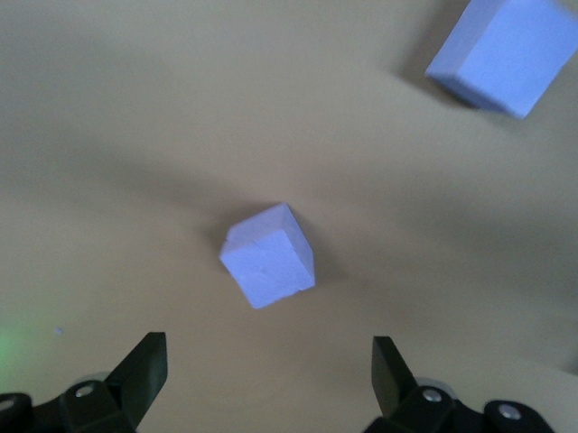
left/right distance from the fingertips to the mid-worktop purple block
Right 145mm
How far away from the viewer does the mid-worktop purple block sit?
Approximately 221mm
